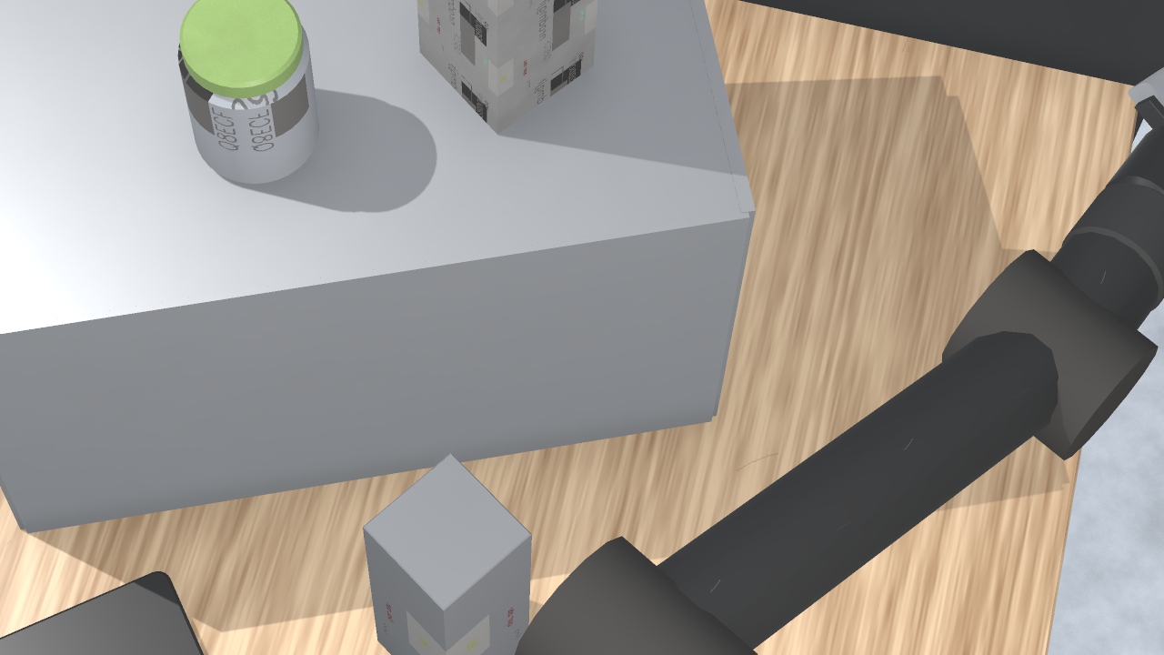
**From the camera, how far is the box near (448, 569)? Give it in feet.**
about 4.8 feet

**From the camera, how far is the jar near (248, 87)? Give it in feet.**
about 4.5 feet

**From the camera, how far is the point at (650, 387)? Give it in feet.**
about 5.4 feet

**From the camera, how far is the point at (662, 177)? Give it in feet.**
about 4.8 feet

